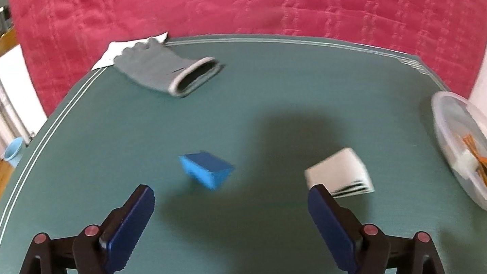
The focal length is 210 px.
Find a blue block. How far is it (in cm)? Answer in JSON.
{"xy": [203, 167], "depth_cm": 14.8}
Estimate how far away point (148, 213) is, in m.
0.096
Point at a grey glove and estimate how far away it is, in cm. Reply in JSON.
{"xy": [150, 64], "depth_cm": 28.4}
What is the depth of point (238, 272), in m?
0.113
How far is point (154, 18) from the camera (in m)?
0.380
